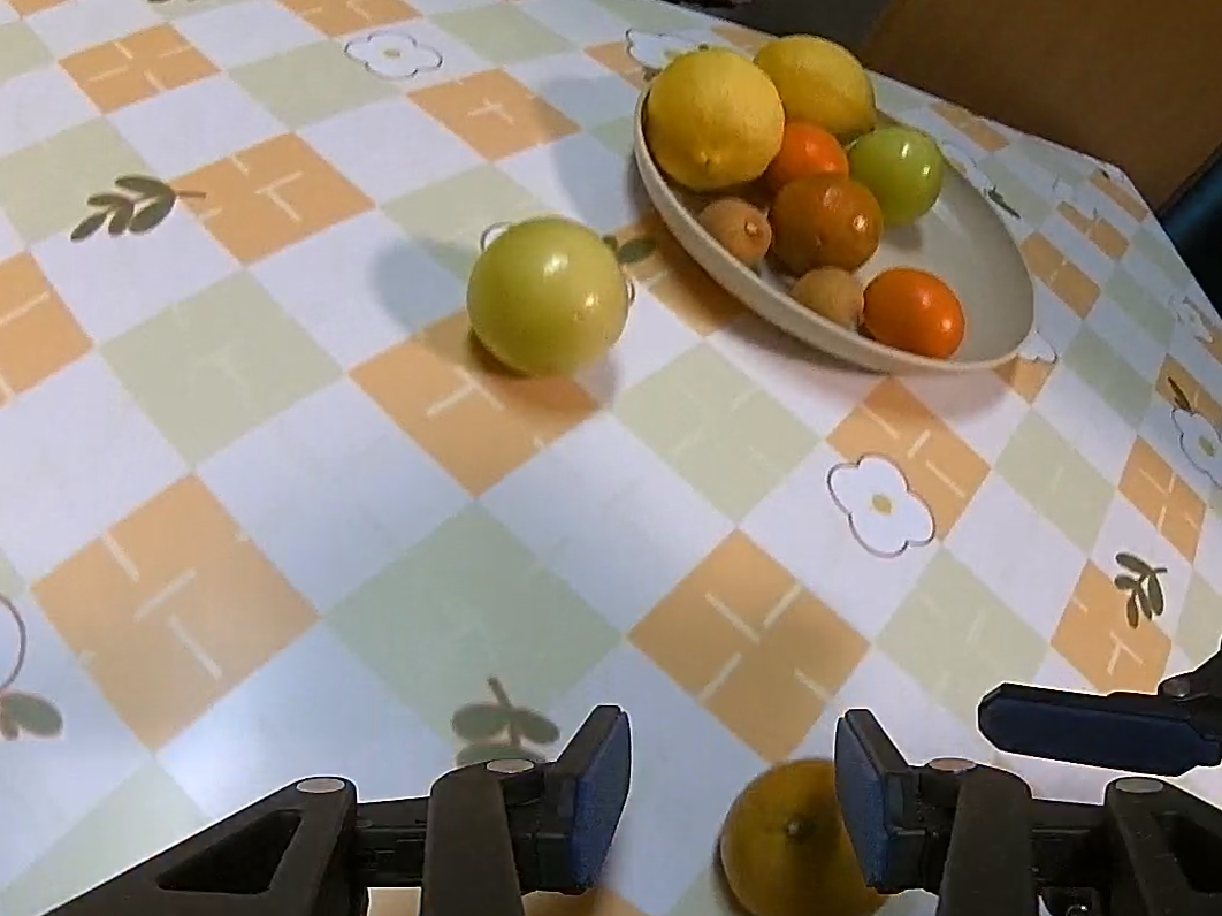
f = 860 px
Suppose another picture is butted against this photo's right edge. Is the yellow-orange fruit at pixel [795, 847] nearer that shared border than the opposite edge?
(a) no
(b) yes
b
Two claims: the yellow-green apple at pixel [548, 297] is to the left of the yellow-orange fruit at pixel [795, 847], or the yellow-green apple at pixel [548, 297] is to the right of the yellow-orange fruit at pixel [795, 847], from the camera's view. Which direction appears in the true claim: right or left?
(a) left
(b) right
a
